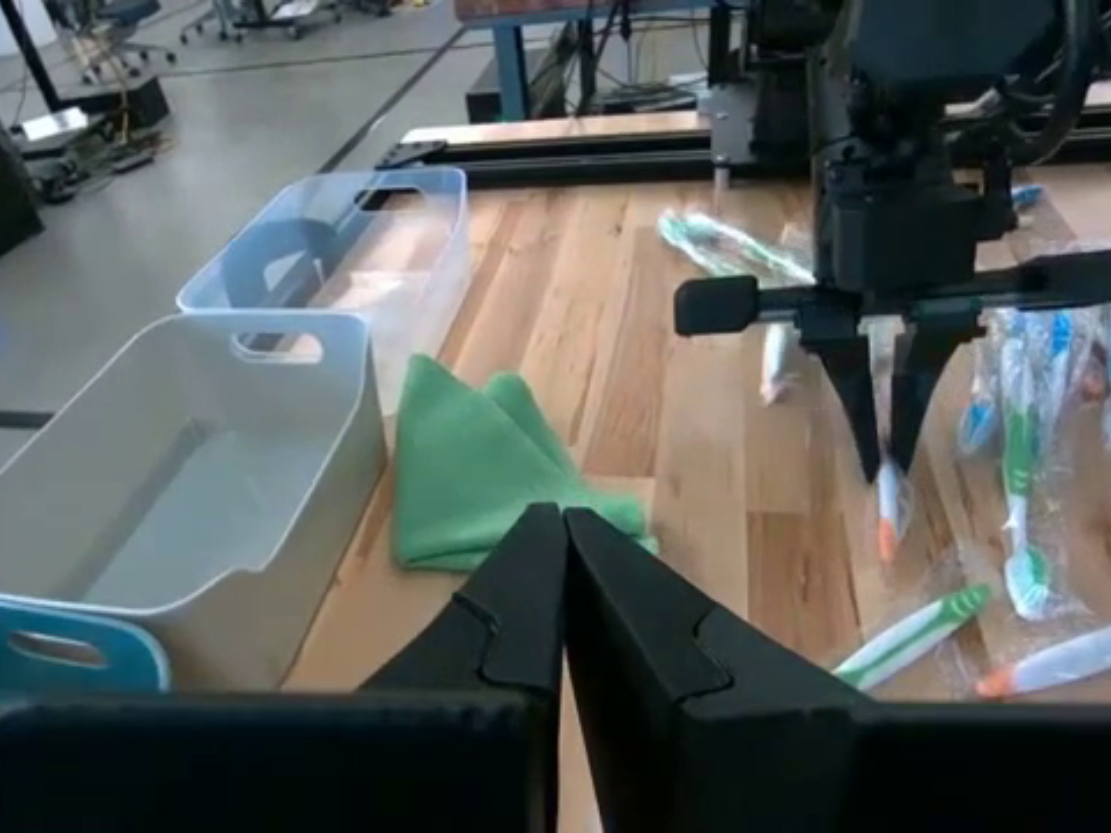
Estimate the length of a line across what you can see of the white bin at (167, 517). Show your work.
Real size ≈ 15.4 cm
Edge pixels: (56, 418), (351, 535)
Apparent size = sqrt((351 - 56)^2 + (535 - 418)^2) = 317 px
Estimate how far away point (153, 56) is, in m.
5.228
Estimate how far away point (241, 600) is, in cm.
28.1
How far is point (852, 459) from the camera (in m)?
0.377
